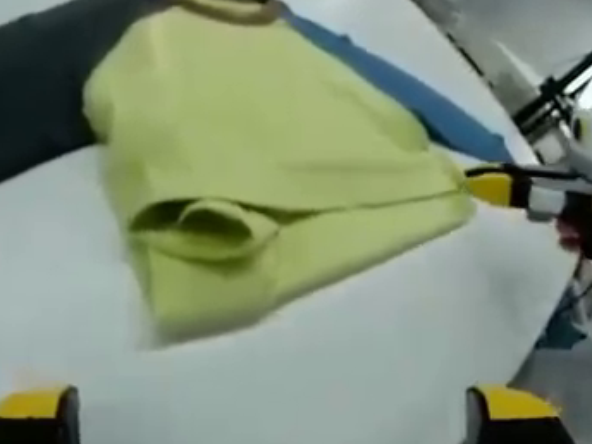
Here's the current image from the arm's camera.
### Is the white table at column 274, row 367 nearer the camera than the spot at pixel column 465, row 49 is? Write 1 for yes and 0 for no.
1

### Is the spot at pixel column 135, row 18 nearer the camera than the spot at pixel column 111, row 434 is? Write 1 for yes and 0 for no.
0

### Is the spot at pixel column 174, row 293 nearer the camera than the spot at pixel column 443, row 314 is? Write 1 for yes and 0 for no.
1

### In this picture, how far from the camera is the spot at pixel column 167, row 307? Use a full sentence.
The estimated depth of the spot at pixel column 167, row 307 from the camera is 14.4 cm.

